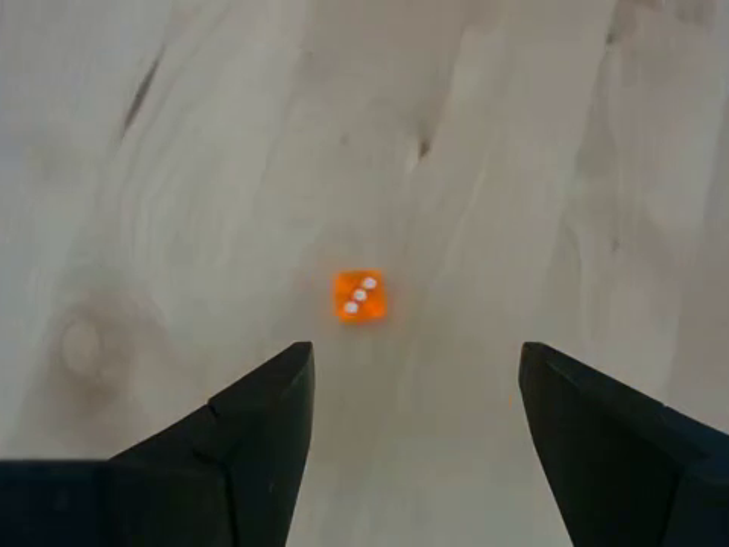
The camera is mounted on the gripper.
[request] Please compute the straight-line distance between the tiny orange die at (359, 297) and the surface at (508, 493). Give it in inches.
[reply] 3.3 inches
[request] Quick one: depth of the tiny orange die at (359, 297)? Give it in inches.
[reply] 6.3 inches
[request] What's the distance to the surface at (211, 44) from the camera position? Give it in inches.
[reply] 6.4 inches
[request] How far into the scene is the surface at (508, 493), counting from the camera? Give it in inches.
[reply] 6.5 inches
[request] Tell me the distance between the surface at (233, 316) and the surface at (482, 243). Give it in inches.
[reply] 3.4 inches
